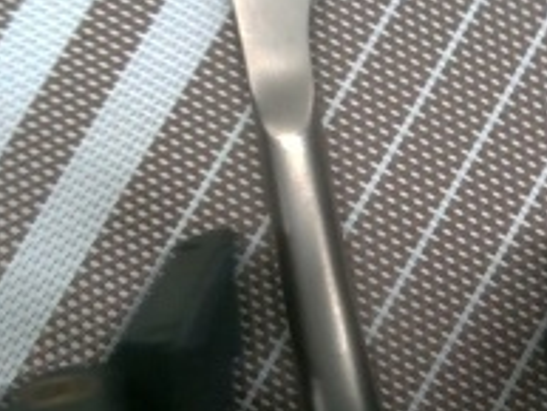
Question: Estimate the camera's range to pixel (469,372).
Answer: 103 millimeters

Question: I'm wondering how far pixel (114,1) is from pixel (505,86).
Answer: 72 millimeters

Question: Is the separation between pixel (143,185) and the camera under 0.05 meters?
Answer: Nope

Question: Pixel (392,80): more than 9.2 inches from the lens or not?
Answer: Nope

